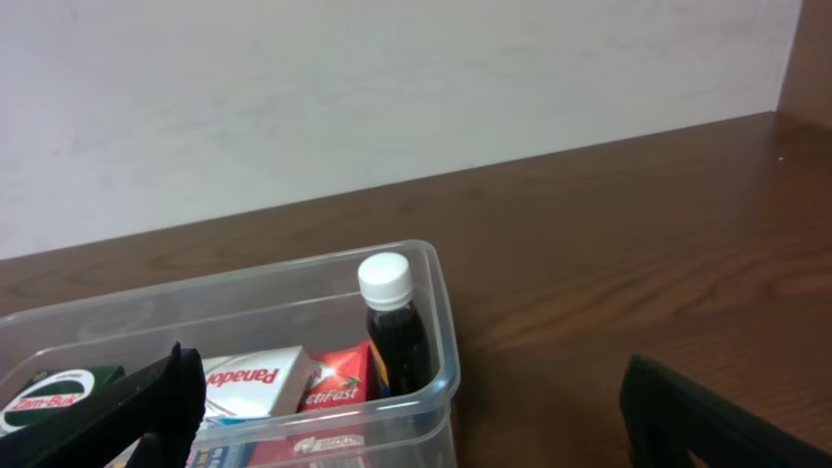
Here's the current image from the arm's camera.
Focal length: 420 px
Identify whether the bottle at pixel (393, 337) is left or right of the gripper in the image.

Left

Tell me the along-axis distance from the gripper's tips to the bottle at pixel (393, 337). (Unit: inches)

4.4 in

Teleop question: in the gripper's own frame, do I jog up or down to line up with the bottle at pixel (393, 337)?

Down

